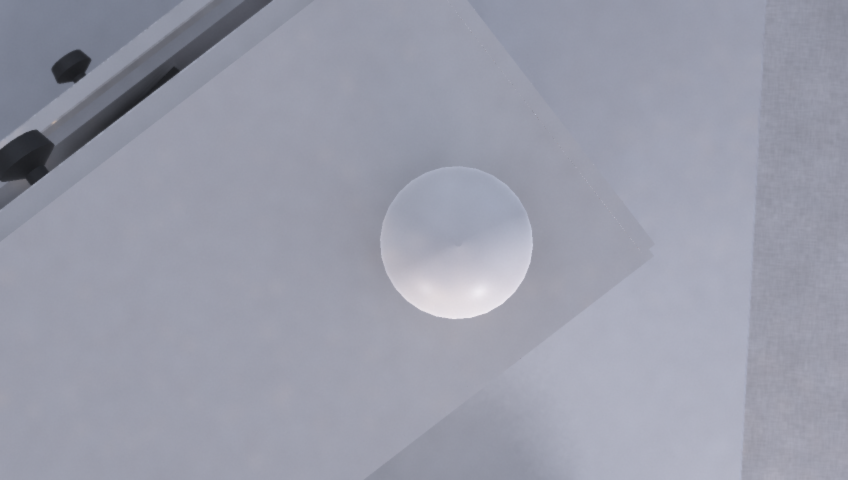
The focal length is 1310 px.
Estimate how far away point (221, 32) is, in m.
0.888
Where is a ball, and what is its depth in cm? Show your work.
Location: (456, 242)
Edges: (403, 188), (509, 295)
Span in the image = sqrt((509 - 403)^2 + (295 - 188)^2) = 151 px
Real span ≈ 5.5 cm
Depth = focal length * real span / span in the image = 1310 * 5.5 / 151 = 47.7 cm
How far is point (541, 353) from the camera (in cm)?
93.7
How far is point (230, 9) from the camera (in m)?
0.854
